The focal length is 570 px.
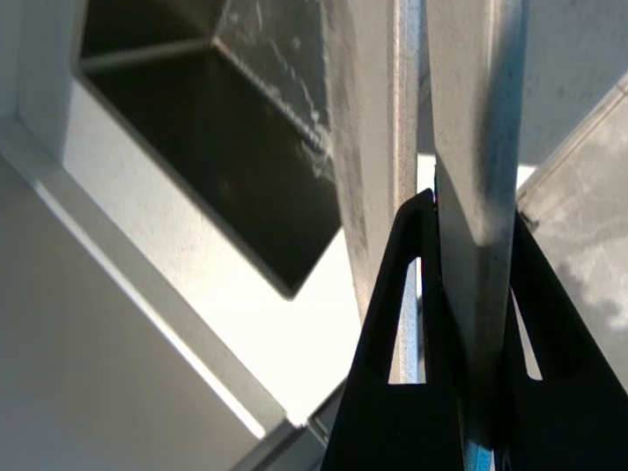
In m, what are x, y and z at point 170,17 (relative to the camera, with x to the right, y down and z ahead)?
(-0.189, -0.294, 0.792)

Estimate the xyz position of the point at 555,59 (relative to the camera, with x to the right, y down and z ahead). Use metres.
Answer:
(0.162, -0.119, 0.359)

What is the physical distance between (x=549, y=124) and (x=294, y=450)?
557 millimetres

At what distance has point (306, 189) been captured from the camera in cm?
77.8

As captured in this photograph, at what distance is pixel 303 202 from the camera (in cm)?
76.1

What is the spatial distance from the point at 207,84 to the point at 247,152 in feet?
0.423

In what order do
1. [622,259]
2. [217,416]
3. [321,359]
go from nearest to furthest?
[321,359], [217,416], [622,259]

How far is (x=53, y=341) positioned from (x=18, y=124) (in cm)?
35.0

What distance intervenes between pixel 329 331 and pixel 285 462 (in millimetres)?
222

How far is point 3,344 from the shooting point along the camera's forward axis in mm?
724

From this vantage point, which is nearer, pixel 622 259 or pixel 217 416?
pixel 217 416

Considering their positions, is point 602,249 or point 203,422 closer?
point 203,422

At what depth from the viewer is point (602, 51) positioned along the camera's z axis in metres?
0.336

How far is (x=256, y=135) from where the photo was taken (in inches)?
31.71

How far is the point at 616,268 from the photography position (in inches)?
48.14

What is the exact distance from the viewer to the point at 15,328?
29.11 inches

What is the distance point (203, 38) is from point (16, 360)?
494mm

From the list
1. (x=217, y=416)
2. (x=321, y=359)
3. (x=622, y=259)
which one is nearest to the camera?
(x=321, y=359)

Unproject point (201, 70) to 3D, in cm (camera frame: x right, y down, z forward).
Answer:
(-15.8, -23.7, 84.4)

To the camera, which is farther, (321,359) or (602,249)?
(602,249)

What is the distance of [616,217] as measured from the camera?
1175 millimetres

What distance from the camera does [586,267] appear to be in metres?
1.273

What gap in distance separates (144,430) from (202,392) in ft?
0.269
